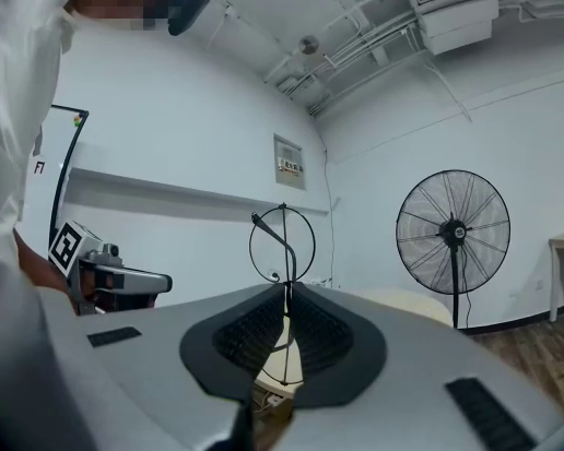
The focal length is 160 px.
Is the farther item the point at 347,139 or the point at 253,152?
the point at 347,139

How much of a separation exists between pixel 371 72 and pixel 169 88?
2472 millimetres

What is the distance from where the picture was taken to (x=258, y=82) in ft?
5.063

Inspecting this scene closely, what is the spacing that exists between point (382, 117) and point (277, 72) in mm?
1467

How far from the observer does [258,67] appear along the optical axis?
4.868ft

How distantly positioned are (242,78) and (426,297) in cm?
243.4

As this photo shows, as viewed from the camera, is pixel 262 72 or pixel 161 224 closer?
pixel 161 224

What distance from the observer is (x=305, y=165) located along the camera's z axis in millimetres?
1890

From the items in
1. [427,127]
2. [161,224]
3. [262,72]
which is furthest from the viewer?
[262,72]

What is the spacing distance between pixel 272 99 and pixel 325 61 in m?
0.834

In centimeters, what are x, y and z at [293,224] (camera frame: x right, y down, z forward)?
(11.6, -1.0, 169.0)

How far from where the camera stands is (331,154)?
2.164 meters

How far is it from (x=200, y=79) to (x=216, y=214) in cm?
120.8

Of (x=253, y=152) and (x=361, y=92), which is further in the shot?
(x=361, y=92)

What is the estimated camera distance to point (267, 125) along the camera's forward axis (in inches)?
60.50

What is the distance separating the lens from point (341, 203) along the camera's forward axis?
206.6 centimetres

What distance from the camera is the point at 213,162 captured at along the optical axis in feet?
3.580

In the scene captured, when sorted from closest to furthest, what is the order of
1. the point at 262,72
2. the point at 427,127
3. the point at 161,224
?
1. the point at 161,224
2. the point at 427,127
3. the point at 262,72

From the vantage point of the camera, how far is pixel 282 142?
1.737 meters

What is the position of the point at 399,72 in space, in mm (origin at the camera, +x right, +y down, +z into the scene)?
(1535, -1959, 1301)

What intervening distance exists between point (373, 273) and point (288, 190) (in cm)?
135.2

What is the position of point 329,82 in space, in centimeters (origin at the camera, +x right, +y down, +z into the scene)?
(69.0, -210.8, 185.2)

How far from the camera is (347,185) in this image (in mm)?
2005
